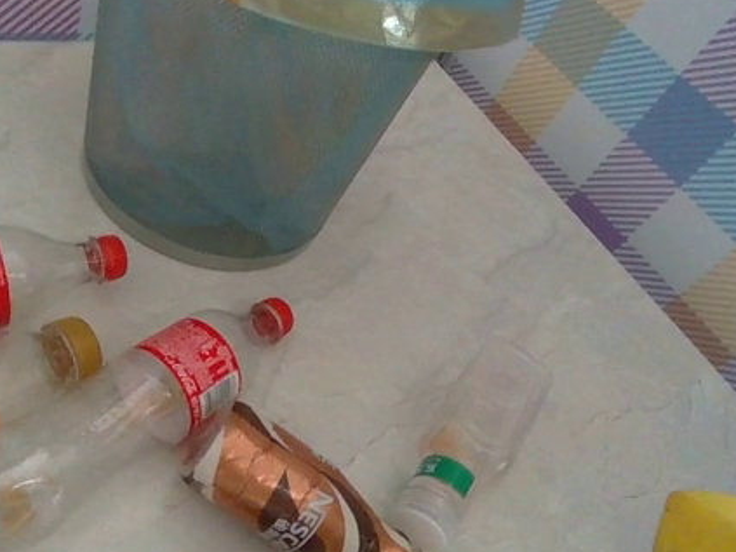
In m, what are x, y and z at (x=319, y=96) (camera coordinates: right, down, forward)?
(-0.029, -0.107, 0.407)

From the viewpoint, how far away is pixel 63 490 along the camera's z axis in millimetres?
329

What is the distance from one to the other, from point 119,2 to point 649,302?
0.61m

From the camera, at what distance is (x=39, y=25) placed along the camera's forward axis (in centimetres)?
61.9

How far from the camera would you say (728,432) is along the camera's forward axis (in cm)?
67.1

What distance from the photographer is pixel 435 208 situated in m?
0.70

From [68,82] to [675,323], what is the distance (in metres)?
0.71

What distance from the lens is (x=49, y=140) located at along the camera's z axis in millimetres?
532

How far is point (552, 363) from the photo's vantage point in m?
0.62

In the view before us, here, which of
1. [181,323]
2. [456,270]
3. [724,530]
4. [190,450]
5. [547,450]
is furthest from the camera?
[456,270]

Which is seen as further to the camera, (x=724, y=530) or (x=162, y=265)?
(x=162, y=265)

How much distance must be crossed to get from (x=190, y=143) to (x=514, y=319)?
34.7cm

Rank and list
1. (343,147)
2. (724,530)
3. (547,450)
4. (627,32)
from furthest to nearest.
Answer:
(627,32), (547,450), (343,147), (724,530)

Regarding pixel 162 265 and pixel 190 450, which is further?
pixel 162 265

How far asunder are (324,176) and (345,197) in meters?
0.17

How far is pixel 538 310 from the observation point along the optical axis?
0.67m

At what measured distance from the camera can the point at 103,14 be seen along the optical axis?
1.385 feet

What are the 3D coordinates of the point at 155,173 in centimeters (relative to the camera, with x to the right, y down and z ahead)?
(-14.6, -7.1, 46.0)

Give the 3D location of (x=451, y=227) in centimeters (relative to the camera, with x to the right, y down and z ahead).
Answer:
(8.2, -4.9, 69.2)

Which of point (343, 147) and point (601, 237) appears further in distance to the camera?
point (601, 237)

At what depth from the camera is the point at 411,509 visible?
42.4cm

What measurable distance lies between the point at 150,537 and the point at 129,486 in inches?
1.25

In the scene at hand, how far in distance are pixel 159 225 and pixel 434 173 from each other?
13.50 inches
